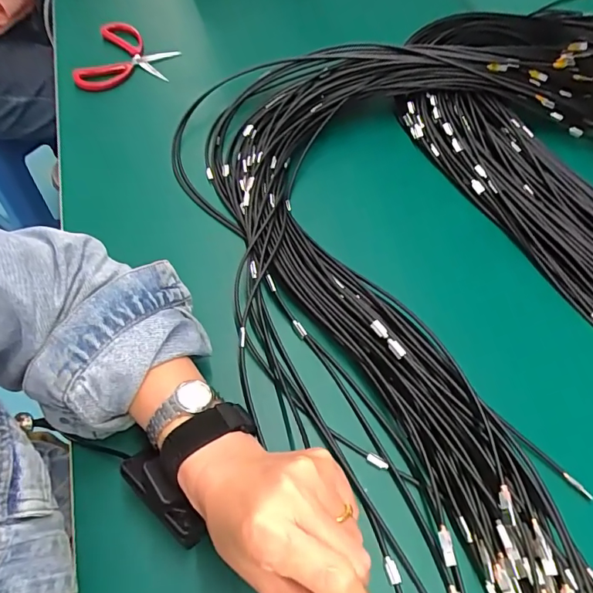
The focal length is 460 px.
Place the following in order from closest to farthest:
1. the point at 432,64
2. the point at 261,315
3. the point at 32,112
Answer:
the point at 261,315
the point at 432,64
the point at 32,112

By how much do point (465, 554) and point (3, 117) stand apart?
996 millimetres

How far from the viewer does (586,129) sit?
0.58 m

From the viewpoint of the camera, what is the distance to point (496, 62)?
0.55 m

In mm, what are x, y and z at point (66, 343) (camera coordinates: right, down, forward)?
(-155, 32, 309)

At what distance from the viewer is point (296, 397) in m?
0.39

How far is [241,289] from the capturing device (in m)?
0.42

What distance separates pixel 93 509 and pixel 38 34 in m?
1.01

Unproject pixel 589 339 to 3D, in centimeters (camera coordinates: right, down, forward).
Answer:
(32.4, 4.7, 50.6)

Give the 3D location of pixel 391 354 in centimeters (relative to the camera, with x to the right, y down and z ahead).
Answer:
(7.7, 4.7, 37.1)

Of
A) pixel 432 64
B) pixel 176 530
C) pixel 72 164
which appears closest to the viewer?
pixel 176 530

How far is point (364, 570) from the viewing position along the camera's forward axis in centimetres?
20.8

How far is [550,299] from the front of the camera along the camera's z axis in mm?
542

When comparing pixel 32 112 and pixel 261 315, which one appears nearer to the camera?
pixel 261 315

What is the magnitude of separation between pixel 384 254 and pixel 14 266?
447mm

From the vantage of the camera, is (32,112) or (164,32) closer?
(32,112)

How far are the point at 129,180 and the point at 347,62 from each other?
1.024ft

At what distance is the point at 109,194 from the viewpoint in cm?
60.6

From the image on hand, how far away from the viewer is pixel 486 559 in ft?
1.01

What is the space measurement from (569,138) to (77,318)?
594mm

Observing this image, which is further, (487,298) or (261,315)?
(487,298)

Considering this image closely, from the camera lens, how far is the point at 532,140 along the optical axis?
20.76 inches

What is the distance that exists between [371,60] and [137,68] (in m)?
0.31
